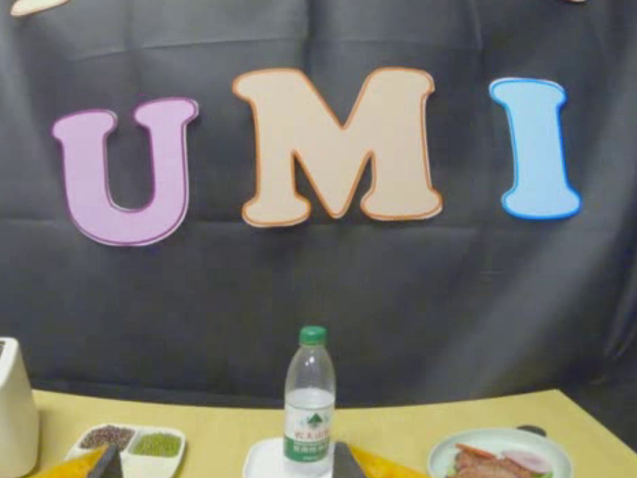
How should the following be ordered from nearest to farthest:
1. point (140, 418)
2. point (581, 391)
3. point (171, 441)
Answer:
point (171, 441) < point (140, 418) < point (581, 391)

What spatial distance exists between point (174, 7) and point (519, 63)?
2.150 feet

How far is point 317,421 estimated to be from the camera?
488 mm

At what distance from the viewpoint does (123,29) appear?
732 millimetres

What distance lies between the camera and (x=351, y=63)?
730 millimetres

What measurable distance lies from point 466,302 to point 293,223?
33.4cm

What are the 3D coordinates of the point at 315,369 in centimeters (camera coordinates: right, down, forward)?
(0.0, 17.0, 49.6)

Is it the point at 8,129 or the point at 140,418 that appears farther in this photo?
the point at 8,129

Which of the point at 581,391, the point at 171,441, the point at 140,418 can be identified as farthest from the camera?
the point at 581,391

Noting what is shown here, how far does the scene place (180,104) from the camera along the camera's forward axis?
73.4 cm

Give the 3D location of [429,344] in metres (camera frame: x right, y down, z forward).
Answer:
(0.199, 0.205, 0.750)

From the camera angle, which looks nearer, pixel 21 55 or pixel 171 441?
pixel 171 441

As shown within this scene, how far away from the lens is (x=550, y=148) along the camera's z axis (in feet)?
2.34

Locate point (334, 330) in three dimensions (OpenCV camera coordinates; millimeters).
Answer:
(31, 178, 753)

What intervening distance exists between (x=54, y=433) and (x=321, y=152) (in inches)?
27.08

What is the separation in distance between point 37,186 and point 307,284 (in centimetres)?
56.3

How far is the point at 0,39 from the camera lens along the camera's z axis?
0.72 m

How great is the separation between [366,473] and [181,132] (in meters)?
0.73

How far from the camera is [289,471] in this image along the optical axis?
0.50m

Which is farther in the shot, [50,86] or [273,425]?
[50,86]

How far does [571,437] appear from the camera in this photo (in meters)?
0.54

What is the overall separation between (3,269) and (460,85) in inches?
38.49

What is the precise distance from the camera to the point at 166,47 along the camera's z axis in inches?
28.85
